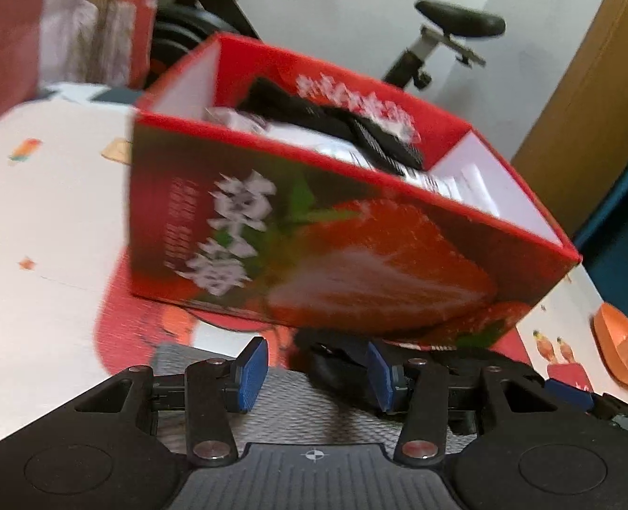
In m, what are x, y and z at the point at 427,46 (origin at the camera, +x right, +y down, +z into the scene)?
(0.294, -0.546, 0.772)

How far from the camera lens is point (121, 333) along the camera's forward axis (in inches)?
7.47

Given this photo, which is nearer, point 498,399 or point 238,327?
point 498,399

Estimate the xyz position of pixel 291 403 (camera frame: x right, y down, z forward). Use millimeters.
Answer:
(-12, 76, 170)

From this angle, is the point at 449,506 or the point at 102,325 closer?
the point at 449,506

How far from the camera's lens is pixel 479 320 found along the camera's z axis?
0.250 metres

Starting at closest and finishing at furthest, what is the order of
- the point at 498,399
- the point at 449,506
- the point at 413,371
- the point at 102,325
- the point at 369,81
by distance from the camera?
the point at 449,506 < the point at 498,399 < the point at 413,371 < the point at 102,325 < the point at 369,81

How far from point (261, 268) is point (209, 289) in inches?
1.51

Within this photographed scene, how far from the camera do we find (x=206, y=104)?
29.0 cm

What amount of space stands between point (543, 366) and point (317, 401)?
0.916 feet

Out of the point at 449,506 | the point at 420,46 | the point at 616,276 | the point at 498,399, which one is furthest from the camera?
the point at 420,46

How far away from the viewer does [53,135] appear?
0.293 m

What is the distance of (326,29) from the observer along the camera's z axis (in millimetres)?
967

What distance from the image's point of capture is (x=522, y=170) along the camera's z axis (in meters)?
0.685

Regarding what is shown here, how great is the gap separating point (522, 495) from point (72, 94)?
22.25 inches

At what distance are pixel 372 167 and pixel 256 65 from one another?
0.157 m

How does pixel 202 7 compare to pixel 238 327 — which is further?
pixel 202 7

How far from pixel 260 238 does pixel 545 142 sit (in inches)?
28.65

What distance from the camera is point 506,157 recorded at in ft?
2.447

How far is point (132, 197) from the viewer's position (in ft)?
0.518

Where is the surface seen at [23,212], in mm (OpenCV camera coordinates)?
(-238, -36, 214)

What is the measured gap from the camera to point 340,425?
169mm

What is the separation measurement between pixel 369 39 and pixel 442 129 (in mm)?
840
